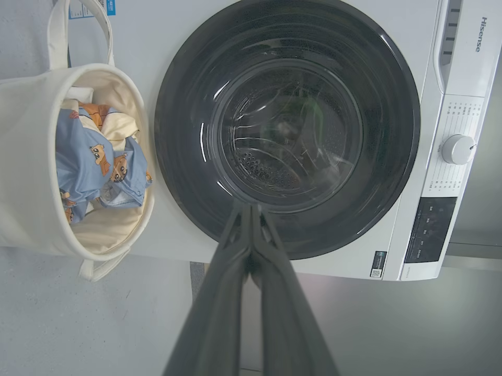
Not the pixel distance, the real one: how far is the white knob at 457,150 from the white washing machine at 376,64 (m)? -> 0.218
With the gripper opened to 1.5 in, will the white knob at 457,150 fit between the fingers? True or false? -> false
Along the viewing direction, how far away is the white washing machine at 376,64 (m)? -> 0.424
